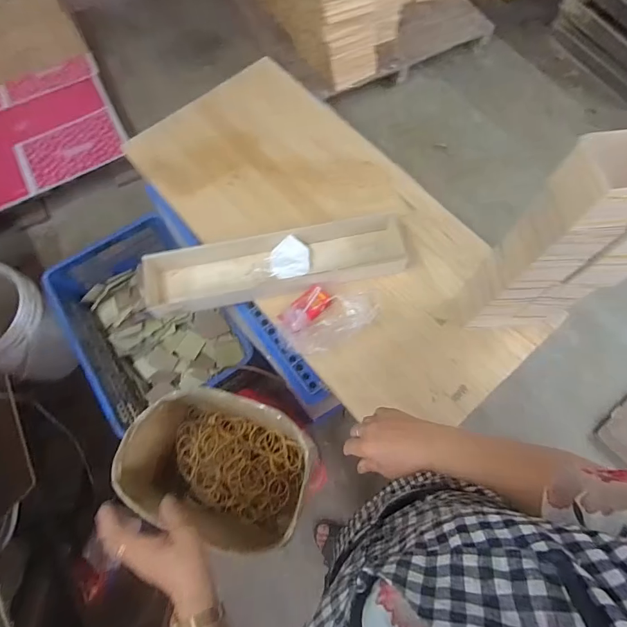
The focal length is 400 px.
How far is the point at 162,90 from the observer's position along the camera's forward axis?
67.51 inches

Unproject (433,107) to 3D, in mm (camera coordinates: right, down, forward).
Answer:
(516, -887, 1712)

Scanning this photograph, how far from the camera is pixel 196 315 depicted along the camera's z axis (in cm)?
133.8

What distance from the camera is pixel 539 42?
200.7 centimetres

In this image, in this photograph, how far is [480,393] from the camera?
2.968 ft

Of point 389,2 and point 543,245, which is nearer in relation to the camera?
point 543,245

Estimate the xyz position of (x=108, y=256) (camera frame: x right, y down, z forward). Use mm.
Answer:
(-676, -186, 1306)

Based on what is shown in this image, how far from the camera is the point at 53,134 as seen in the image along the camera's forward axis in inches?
62.04

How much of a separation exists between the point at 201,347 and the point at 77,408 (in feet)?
1.398

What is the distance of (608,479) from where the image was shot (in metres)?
0.348

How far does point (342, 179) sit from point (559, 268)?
2.130 feet

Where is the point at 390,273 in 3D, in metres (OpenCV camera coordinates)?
(0.187, -0.098, 0.972)

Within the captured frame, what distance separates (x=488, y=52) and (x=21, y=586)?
2.599 meters

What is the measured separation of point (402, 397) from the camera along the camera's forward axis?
2.951ft

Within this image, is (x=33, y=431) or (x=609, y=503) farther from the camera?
(x=33, y=431)

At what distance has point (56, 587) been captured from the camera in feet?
3.449

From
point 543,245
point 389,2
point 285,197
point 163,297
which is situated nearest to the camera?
point 543,245

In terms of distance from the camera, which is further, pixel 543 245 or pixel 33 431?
pixel 33 431

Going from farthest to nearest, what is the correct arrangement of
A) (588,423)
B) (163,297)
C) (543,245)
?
(588,423) → (163,297) → (543,245)

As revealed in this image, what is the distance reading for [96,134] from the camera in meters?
1.605

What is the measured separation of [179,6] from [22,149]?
1165 mm

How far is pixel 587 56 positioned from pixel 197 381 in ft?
7.255

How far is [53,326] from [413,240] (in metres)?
1.096
